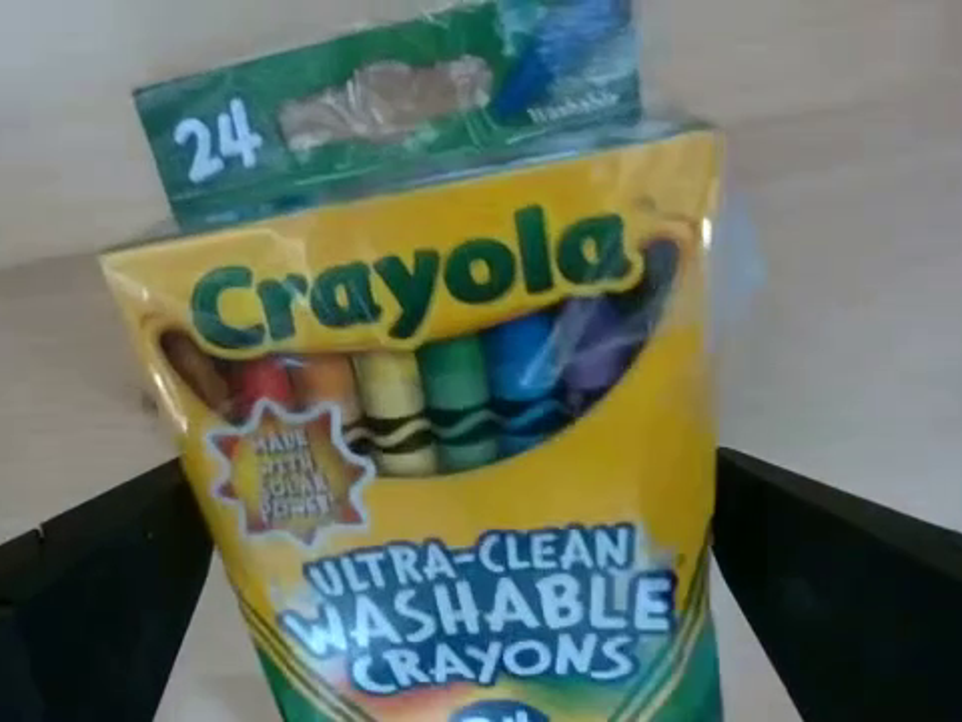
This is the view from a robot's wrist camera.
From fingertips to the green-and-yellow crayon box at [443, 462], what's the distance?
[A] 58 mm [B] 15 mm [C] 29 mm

C

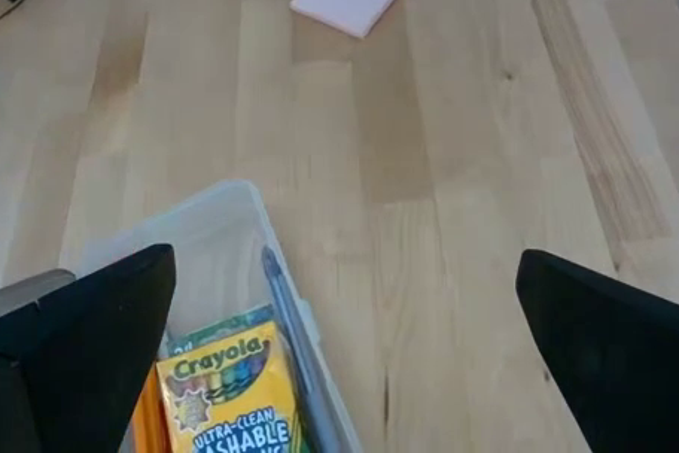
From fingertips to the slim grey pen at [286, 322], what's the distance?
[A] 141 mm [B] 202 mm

B

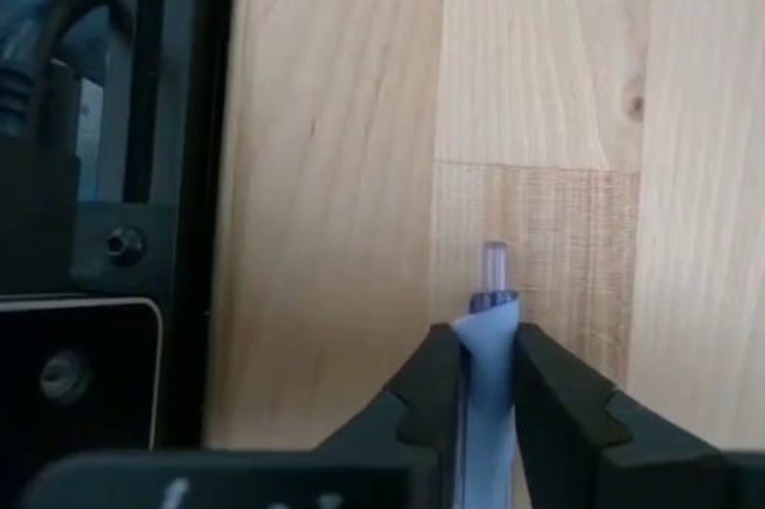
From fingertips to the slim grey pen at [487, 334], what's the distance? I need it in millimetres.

14 mm.

